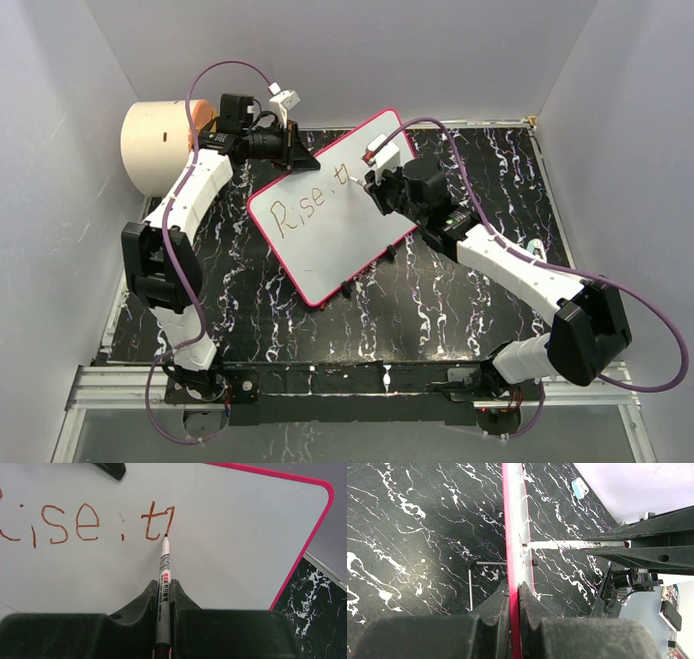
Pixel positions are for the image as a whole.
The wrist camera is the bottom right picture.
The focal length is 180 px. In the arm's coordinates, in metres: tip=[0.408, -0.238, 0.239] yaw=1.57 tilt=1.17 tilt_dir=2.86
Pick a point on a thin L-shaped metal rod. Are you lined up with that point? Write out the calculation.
Thin L-shaped metal rod: at (470, 585)
Going straight down, the gripper lands at: (450, 593)
Error right in the image ≈ 0.038 m
Error up in the image ≈ 0.015 m
Image right, in the arm's axes = (cos(yaw), sin(yaw)) = (cos(1.57), sin(1.57)) = (0.001, 1.000)
Image up, in the arm's axes = (-sin(yaw), cos(yaw)) = (-1.000, 0.001)
Move = error right * image right + error up * image up = 0.038 * (0.001, 1.000) + 0.015 * (-1.000, 0.001) = (-0.015, 0.038) m
Goal = tip + move = (0.408, -0.238) + (-0.015, 0.038) = (0.393, -0.200) m
Distance to move = sqrt((-0.015)^2 + 0.038^2) = 0.041 m
Lined up (within 0.02 m)? 0.041 >= 0.02, so no
